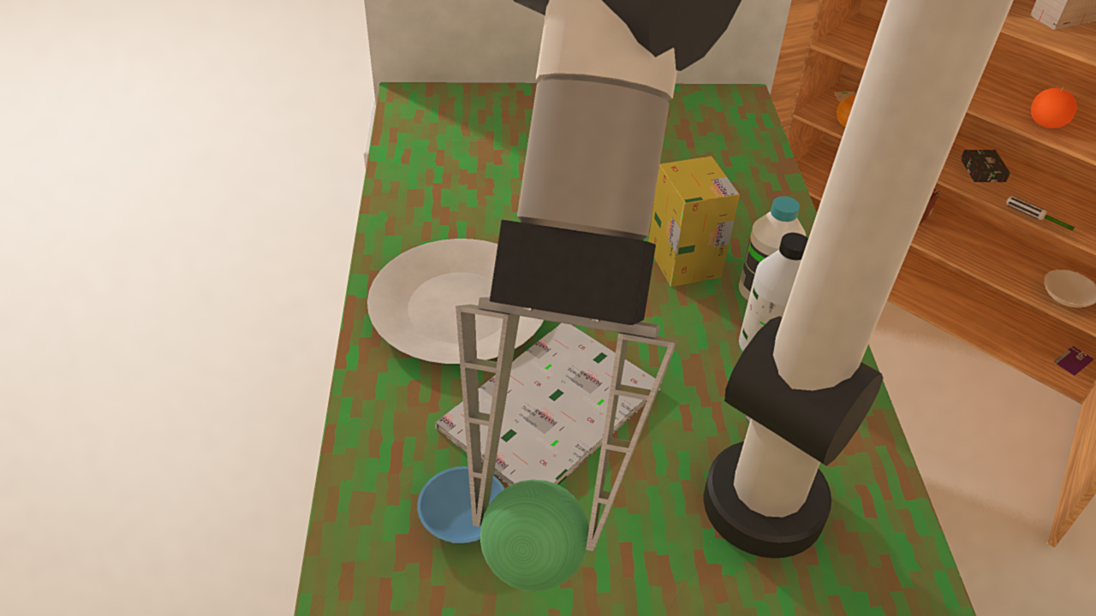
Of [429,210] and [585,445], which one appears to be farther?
[429,210]

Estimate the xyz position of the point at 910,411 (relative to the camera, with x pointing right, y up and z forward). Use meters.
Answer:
(0.792, -0.225, 2.053)

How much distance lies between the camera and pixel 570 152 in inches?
17.51

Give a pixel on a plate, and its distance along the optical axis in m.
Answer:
[431,296], 1.122 m

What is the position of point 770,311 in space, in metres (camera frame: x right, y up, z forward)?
(0.239, -0.004, 1.013)

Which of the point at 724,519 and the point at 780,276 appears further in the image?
the point at 780,276

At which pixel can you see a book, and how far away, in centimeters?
[552, 407], 99.5 centimeters

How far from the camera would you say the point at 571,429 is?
97.5 centimetres

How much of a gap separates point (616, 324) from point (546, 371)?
0.568 metres

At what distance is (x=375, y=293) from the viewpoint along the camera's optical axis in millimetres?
1103

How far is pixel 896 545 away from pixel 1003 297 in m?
1.637

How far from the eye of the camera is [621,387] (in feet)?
1.572

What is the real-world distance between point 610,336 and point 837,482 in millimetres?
297

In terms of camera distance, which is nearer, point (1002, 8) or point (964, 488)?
point (1002, 8)

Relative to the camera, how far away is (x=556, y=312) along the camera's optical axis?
17.92 inches

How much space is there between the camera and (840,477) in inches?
37.64

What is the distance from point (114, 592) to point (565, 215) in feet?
5.154

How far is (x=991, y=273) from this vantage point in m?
2.103

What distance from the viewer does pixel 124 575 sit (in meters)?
1.712
